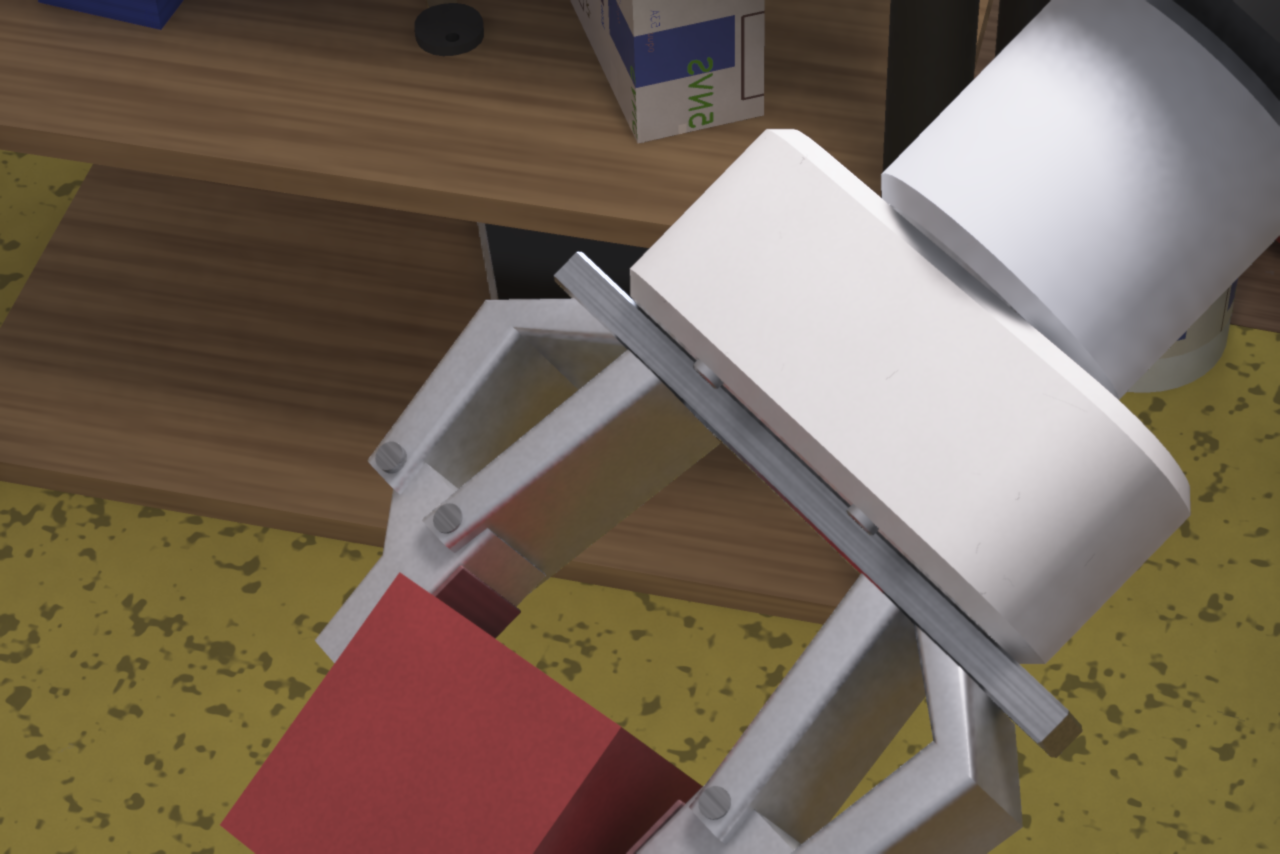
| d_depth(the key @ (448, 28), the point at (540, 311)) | 37.7 cm. |
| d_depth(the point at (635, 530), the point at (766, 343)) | 46.4 cm. |
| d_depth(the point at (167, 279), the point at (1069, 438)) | 56.7 cm. |
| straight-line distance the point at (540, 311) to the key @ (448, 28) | 39.1 cm. |
